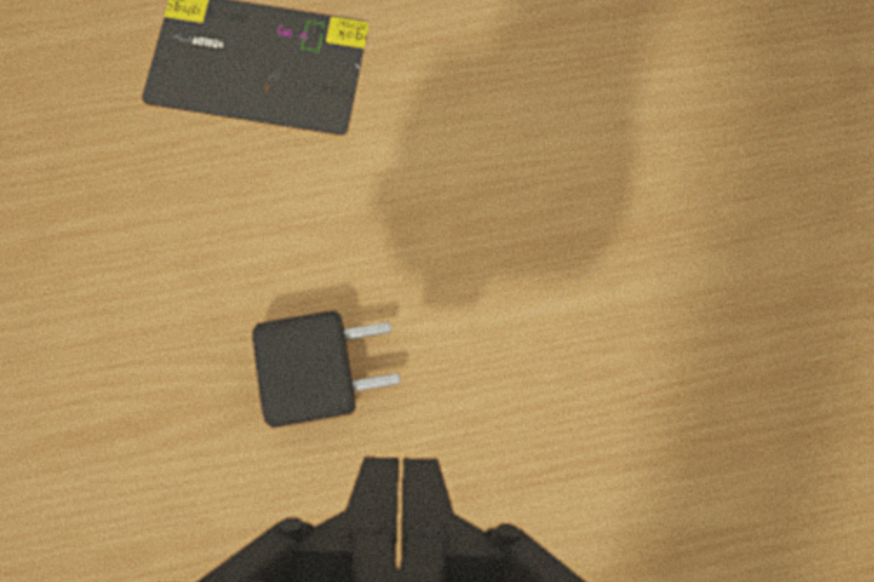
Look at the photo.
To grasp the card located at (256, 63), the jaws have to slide left.
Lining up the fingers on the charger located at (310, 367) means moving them 0.032 m to the left and 0.011 m up.
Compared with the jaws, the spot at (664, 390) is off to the right.
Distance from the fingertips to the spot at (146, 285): 0.131 m.
